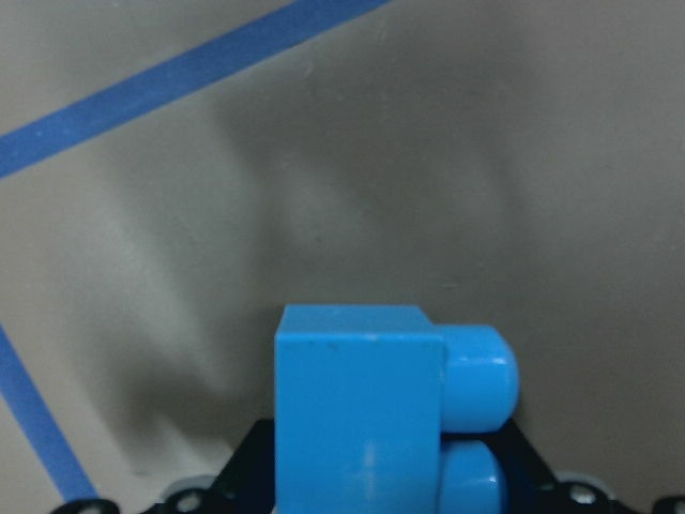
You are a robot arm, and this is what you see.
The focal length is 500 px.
The camera is separated from the spot at pixel [385, 419] by 12 centimetres.
The z-distance from the camera to the spot at pixel [299, 386] is 11 centimetres.
The distance from the camera to the spot at pixel [660, 74] is 14 centimetres.
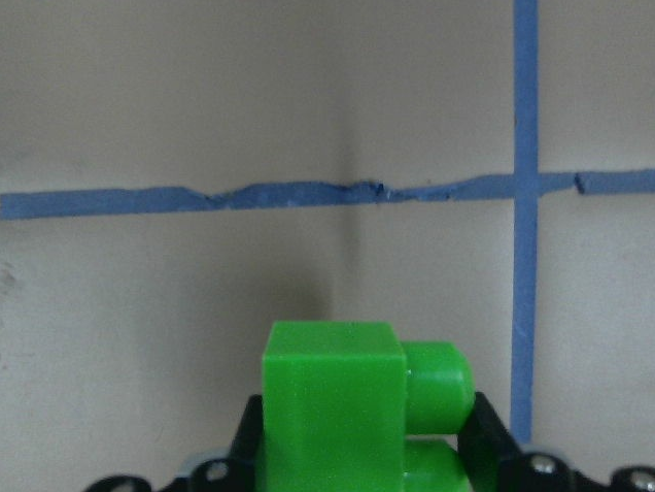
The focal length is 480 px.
The camera is separated from the spot at pixel [626, 177] by 20 centimetres.
The z-distance from the camera to the spot at pixel [72, 468] is 20 centimetres.
The distance from the camera to the spot at pixel [535, 427] is 21 centimetres.
